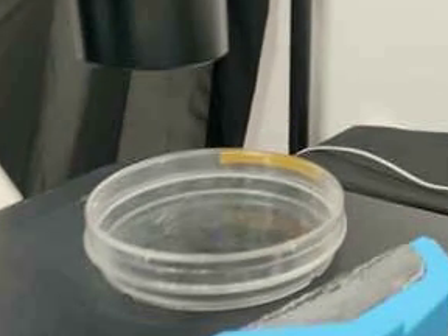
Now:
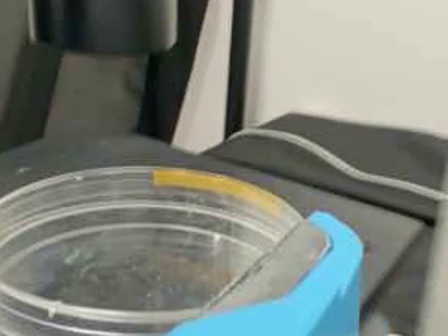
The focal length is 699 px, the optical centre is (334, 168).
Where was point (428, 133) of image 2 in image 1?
out of view
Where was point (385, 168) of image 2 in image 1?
out of view
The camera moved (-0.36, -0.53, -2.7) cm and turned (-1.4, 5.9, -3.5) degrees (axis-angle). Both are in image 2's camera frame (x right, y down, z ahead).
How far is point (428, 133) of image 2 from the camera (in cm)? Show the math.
In image 1: out of view, so can't triangulate
Depth by eye ≈ 89.8 cm
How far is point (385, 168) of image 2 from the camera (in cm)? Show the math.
In image 1: out of view, so can't triangulate
Depth by eye ≈ 83.8 cm
